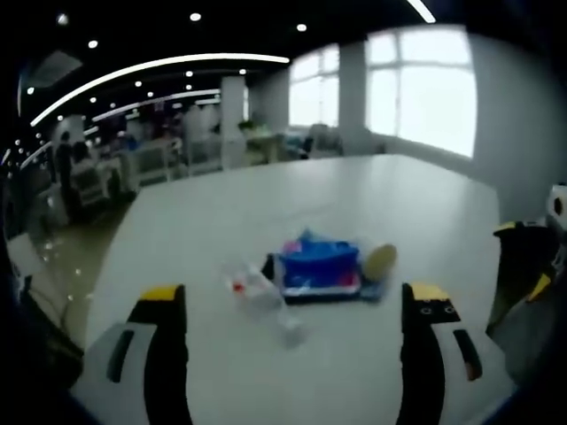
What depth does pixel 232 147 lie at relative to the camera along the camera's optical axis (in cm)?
284.1

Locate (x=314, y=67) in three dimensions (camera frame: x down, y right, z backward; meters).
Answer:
(-3.009, 0.491, -3.197)

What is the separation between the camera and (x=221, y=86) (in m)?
4.390

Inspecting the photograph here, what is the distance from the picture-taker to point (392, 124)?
2255mm

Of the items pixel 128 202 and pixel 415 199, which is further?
pixel 128 202

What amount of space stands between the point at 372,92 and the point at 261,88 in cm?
407.1

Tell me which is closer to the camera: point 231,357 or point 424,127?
point 231,357

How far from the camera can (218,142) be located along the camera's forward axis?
2023mm

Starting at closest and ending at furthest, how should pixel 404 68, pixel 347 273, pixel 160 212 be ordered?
pixel 347 273
pixel 160 212
pixel 404 68

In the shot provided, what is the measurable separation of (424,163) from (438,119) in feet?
2.662

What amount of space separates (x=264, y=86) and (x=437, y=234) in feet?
19.897

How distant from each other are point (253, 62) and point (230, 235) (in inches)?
221.23

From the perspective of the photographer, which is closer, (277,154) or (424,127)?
(424,127)

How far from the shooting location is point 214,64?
11.770 feet

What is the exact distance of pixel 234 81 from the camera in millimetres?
4492

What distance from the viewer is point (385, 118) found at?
2310 mm

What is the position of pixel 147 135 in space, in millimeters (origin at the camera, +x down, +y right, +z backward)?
(-1155, -2289, -2193)

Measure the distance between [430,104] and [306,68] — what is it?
2916 mm

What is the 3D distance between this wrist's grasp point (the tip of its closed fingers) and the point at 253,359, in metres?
0.169

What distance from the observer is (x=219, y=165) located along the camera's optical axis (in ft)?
6.782

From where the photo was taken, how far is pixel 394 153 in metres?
2.361

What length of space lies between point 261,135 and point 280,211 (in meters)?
3.101

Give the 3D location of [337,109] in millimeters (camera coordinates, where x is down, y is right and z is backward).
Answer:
(-1862, 864, -3129)

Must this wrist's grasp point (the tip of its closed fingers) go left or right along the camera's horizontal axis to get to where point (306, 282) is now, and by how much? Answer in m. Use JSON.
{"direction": "right", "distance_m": 0.028}

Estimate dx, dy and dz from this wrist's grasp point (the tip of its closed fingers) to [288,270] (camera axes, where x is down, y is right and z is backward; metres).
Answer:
(0.049, -0.002, -0.166)

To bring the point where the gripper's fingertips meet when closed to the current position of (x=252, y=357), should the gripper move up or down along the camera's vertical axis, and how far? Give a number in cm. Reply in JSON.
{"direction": "down", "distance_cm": 14.8}

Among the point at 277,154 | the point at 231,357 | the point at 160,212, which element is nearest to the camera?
the point at 231,357
